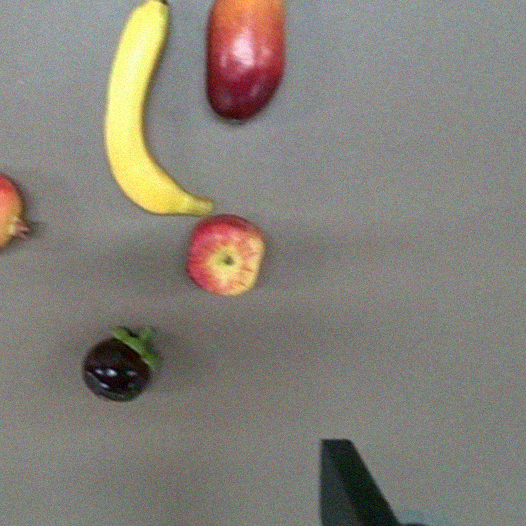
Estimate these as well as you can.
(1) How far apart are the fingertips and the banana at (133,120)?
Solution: 381 mm from the fingertips.
